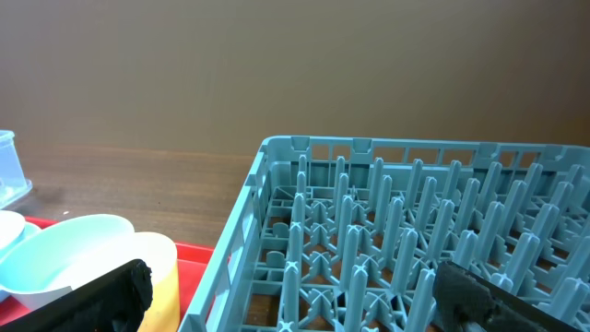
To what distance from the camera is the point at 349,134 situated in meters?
0.608

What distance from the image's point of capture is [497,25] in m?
0.497

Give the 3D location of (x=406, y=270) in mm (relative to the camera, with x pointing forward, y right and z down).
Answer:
(288, 110, 102)

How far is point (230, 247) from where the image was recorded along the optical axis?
249 mm

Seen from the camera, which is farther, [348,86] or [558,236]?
[348,86]

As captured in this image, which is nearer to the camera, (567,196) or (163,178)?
(567,196)

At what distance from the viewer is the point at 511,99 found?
541 mm

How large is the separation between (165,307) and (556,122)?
69.3cm

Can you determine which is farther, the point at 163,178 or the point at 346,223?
the point at 163,178

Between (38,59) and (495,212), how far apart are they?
0.864 m

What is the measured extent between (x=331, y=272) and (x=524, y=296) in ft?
0.645

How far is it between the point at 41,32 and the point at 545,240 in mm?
925

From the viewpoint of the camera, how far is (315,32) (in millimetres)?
538

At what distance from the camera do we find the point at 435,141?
1.480ft

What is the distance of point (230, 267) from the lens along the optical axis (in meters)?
0.246

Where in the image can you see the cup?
(158, 276)

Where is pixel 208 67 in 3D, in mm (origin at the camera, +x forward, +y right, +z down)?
(590, -165, -192)

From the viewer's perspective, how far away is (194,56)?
58.4 cm
